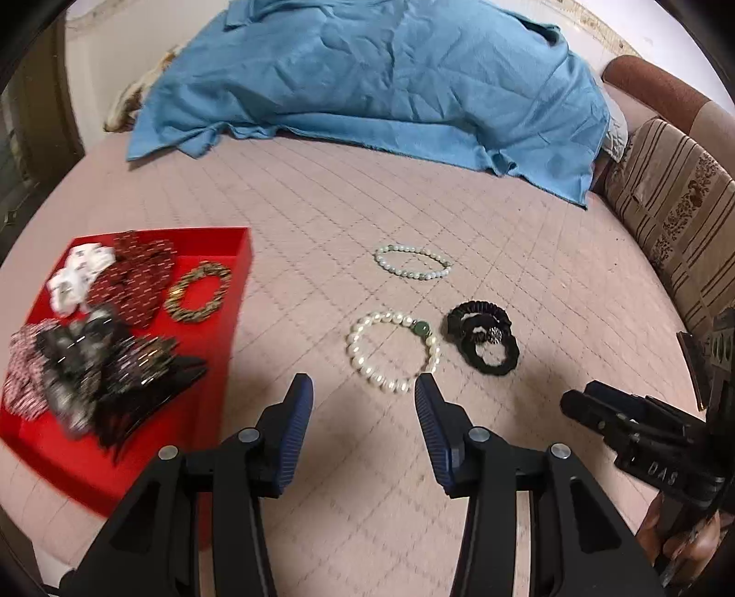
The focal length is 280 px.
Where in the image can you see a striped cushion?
(671, 216)

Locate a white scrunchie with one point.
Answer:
[78,278]

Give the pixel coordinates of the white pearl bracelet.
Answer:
(393,352)

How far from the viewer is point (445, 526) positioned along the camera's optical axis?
13.3 centimetres

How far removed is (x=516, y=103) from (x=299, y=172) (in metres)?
0.418

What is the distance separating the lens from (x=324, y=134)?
408 mm

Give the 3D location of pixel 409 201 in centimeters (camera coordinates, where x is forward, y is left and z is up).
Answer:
(32.5, -5.4, 13.1)

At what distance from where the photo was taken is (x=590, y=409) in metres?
0.127

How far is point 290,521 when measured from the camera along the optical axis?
12.7 centimetres

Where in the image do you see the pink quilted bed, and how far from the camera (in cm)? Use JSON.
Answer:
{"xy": [528, 257], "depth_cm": 30.3}

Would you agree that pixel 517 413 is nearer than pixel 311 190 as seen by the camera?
Yes

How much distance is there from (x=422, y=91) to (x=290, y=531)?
572 millimetres

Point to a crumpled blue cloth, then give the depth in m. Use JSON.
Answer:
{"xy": [377, 78], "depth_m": 0.351}

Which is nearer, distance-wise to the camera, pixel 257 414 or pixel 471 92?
pixel 257 414

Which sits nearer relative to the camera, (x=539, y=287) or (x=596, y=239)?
(x=539, y=287)

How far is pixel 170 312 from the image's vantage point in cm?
18.3

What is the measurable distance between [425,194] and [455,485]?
34.4cm

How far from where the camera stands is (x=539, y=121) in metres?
0.394

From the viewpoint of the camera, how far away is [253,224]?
268mm

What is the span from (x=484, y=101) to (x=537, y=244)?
0.285m

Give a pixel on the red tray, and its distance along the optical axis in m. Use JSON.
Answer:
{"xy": [216, 349], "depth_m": 0.156}

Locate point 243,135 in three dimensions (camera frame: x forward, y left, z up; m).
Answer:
(0.398, 0.216, 0.307)

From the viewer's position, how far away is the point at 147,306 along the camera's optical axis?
0.171 meters
